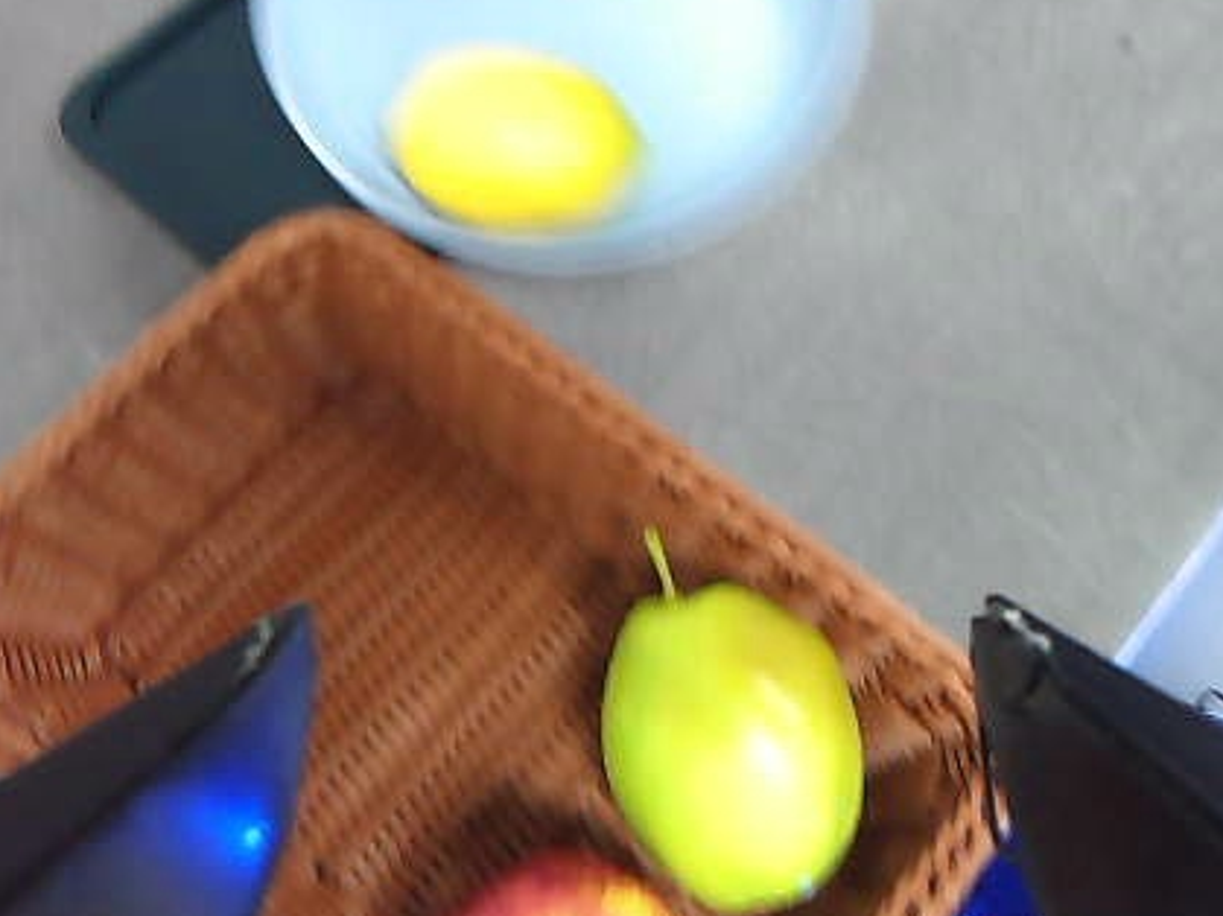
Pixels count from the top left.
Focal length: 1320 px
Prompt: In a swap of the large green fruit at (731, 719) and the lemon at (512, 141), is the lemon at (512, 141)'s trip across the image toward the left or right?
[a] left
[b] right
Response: b

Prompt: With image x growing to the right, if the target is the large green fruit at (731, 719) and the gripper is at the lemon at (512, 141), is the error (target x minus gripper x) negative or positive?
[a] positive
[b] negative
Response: a

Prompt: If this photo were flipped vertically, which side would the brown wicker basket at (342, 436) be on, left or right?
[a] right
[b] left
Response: b

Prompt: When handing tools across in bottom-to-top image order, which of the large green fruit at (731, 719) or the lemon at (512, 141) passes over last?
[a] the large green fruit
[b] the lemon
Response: b

